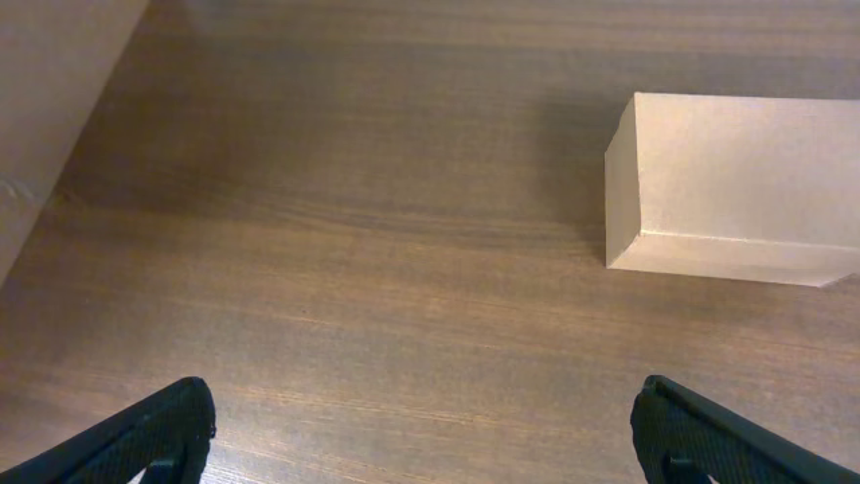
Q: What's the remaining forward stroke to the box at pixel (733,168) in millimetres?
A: ~269 mm.
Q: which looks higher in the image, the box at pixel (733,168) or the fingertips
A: The box at pixel (733,168).
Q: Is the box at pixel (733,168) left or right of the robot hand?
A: Right.
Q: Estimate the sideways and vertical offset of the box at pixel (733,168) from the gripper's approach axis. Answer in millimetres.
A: 242 mm to the right / 27 mm down.
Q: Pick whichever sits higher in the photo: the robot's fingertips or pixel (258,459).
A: The robot's fingertips.
